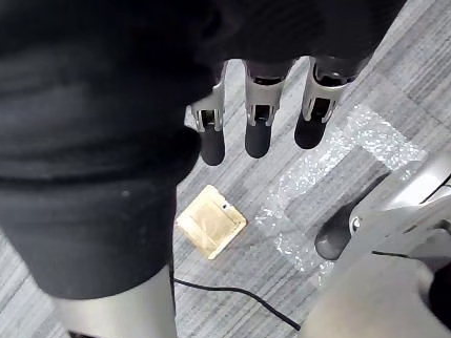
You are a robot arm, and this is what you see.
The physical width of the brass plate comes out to 10.3 cm.
